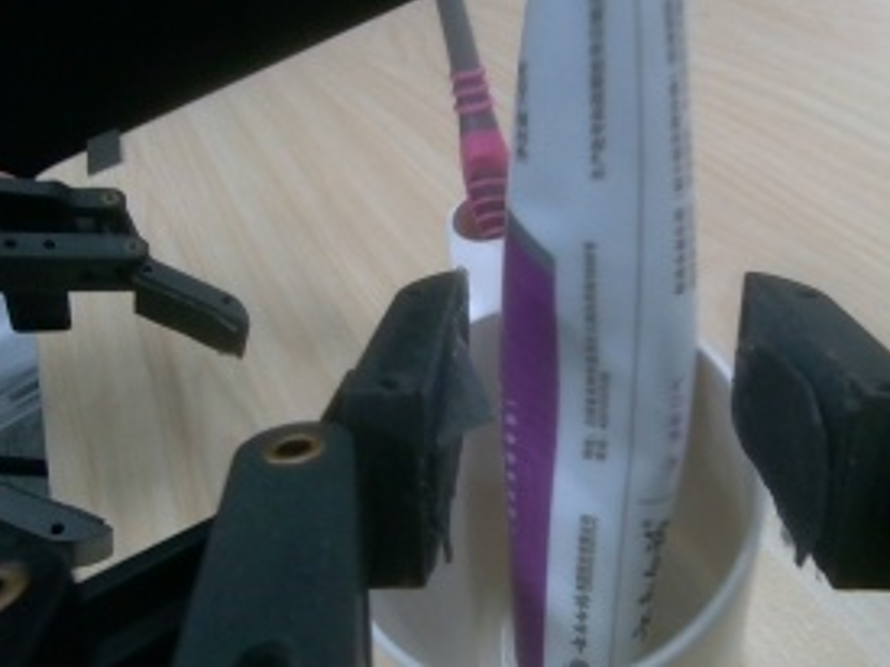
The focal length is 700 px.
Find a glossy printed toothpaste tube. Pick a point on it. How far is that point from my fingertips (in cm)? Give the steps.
Where the fingertips would meet: at (594, 332), depth ≈ 11.2 cm
Glossy printed toothpaste tube: at (600, 348), depth ≈ 12.5 cm
Forward = object depth - fingertip depth = 12.5 - 11.2 = 1.3 cm
Right of the fingertips ≈ 0.2 cm
Down from the fingertips ≈ 0.4 cm
Distance = √(forward² + right² + down²) = √(1.3² + 0.2² + 0.4²) = 1.4 cm
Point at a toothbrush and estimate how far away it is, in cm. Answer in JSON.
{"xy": [480, 134], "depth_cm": 15.3}
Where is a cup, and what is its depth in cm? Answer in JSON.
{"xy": [441, 626], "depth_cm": 13.6}
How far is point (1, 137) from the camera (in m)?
0.538
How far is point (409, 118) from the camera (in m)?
0.387
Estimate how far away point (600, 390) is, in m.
0.129
